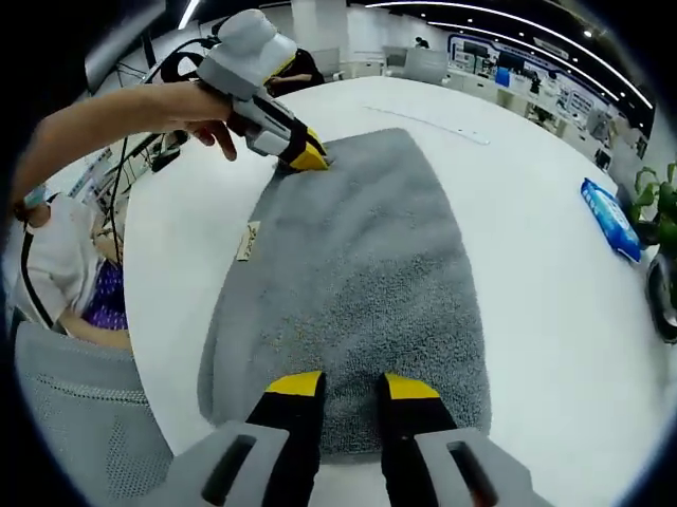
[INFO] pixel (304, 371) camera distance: 111 millimeters
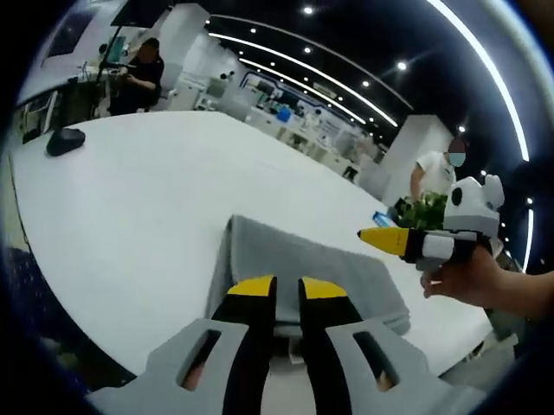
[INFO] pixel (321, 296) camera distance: 82 millimeters
